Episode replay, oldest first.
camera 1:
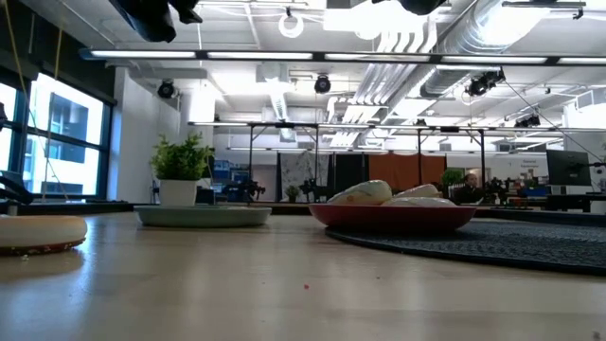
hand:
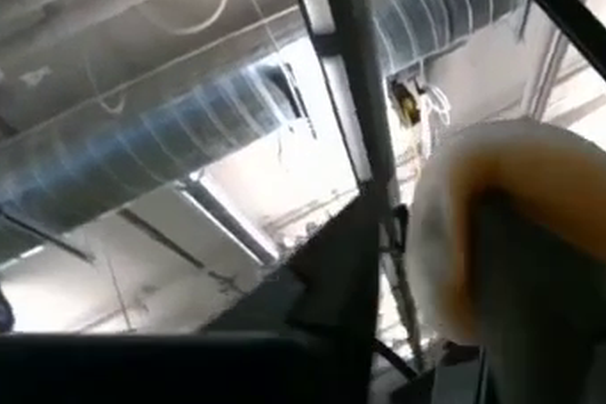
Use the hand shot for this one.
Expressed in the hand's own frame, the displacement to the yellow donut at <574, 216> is 25 millimetres right, 3 millimetres up and 3 millimetres back.
